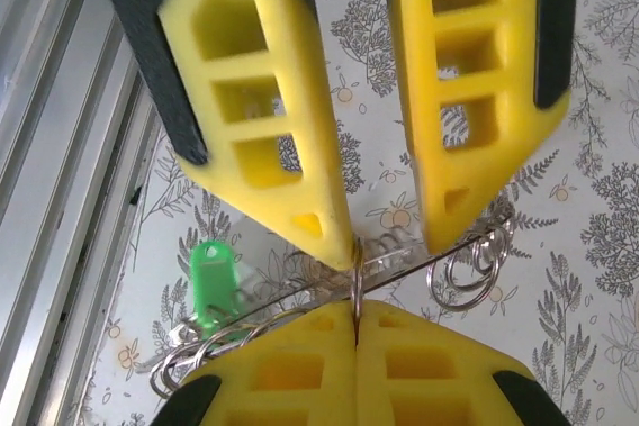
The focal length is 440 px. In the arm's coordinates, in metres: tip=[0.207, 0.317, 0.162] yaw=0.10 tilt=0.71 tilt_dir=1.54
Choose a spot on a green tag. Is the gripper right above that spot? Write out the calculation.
Green tag: pixel (217, 305)
Going straight down, the gripper lands at: (320, 295)
Error right in the picture ≈ -0.053 m
Error up in the picture ≈ -0.004 m
Picture right, in the arm's axes = (cos(yaw), sin(yaw)) = (cos(0.10), sin(0.10)) = (0.995, 0.100)
Picture up, in the arm's axes = (-sin(yaw), cos(yaw)) = (-0.100, 0.995)
Move = error right × picture right + error up × picture up = -0.053 × (0.995, 0.100) + (-0.004) × (-0.100, 0.995) = (-0.052, -0.009) m
New position = tip + move = (0.207, 0.317) + (-0.052, -0.009) = (0.155, 0.308) m
Length of the move = √((-0.052)² + (-0.009)²) = 0.053 m
Lined up (within 0.02 m)? 0.053 ≥ 0.02, so no
